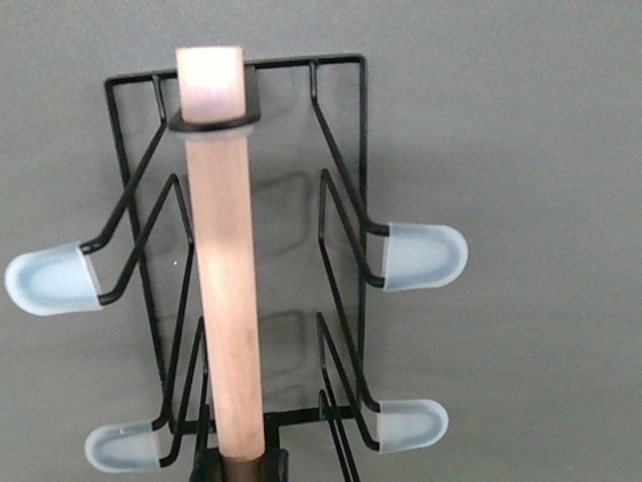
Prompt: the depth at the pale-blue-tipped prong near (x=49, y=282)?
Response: Around 0.126 metres.

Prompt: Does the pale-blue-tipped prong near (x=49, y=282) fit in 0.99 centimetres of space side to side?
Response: nope

